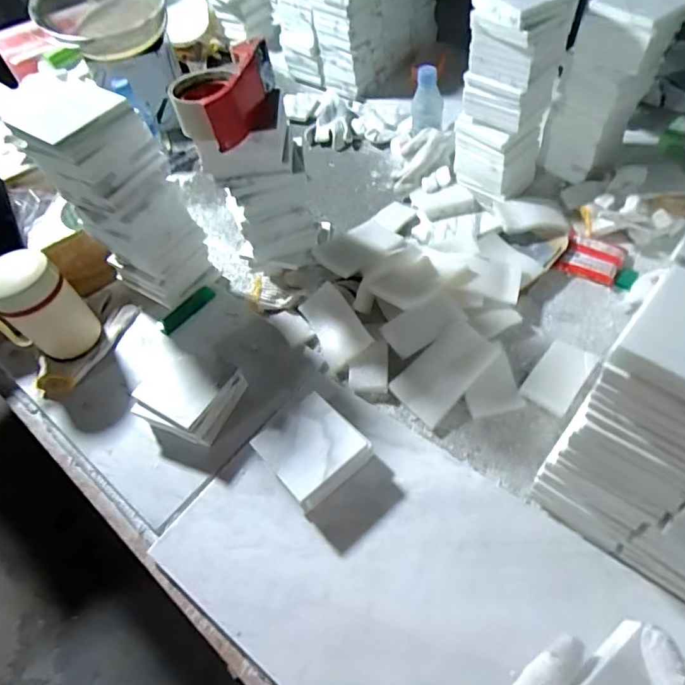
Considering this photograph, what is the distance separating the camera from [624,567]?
0.51 m

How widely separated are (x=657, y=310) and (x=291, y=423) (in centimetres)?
40.7

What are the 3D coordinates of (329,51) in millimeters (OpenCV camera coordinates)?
(-25, -588, 1045)

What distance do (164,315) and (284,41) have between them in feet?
2.23

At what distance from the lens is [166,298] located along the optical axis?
763 mm

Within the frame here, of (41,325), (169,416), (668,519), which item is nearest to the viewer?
(668,519)

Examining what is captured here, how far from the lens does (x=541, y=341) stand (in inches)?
27.82

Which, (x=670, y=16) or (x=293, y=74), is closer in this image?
(x=670, y=16)

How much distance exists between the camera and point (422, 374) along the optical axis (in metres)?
0.68

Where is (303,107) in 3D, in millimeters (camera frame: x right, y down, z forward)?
(-78, -483, 1064)

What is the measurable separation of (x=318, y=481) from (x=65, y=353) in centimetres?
43.9

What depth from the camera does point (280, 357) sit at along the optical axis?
73.3cm

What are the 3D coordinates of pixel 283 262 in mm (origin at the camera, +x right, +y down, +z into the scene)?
(-87, -119, 768)

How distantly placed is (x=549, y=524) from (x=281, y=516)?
0.31 metres

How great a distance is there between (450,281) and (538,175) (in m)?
0.32

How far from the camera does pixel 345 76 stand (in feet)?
3.49

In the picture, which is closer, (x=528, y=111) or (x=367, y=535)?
(x=367, y=535)

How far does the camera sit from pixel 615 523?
1.617ft

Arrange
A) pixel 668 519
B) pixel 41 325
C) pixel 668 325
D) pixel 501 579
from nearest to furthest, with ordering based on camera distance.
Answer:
pixel 668 325
pixel 668 519
pixel 501 579
pixel 41 325

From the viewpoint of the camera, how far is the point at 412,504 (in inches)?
22.89

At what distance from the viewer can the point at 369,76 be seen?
1.06m

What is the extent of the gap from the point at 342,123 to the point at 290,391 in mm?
588
